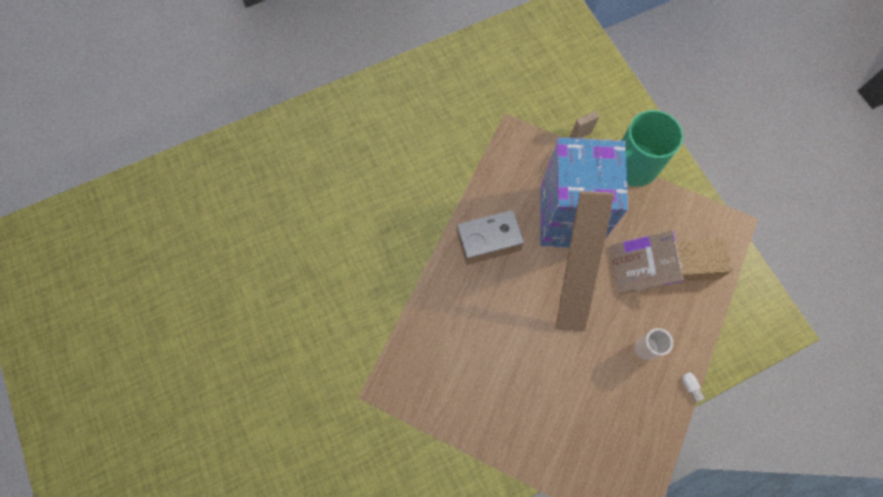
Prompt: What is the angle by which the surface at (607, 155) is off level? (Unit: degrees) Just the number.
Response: 0

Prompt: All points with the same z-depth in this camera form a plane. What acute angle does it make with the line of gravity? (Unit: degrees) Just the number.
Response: 71

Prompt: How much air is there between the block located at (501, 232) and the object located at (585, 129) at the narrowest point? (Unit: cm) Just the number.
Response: 18

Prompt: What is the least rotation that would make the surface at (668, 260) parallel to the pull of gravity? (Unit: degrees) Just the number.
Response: 57

